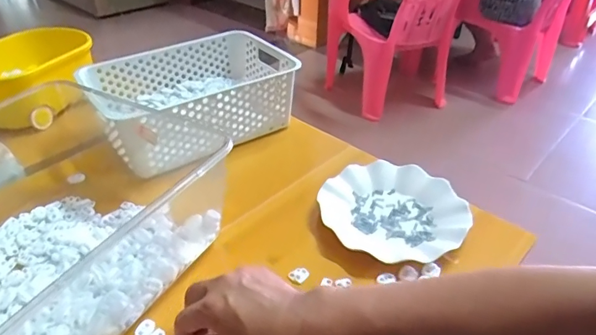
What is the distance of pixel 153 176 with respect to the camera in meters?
0.651

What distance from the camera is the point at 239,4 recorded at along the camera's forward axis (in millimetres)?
2593

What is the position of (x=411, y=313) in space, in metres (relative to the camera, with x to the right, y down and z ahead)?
(0.088, 0.113, 0.345)

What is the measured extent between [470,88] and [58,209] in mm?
2336

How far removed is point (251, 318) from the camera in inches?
14.72

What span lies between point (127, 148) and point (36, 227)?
149mm

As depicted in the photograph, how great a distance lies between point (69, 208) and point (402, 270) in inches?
17.05

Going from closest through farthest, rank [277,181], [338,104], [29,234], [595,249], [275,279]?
[275,279]
[29,234]
[277,181]
[595,249]
[338,104]

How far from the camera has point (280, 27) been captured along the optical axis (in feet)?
7.605

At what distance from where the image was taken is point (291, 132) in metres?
0.746

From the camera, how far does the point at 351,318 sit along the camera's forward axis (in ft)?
1.178

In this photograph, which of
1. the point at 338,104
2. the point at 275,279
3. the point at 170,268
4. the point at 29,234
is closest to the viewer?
the point at 275,279

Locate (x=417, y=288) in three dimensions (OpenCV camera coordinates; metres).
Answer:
(0.094, 0.095, 0.352)

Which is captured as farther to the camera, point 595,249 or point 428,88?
point 428,88

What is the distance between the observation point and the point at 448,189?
598mm

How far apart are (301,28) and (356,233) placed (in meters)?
2.077

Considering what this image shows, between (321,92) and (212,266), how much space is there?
1.496 m

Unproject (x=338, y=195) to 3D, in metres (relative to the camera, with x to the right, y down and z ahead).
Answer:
(0.055, 0.038, 0.599)

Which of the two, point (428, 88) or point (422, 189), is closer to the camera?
point (422, 189)

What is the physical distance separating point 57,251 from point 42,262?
0.018 metres

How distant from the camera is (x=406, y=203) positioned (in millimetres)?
603

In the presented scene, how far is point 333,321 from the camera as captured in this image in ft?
1.189

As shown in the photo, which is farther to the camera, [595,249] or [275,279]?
[595,249]
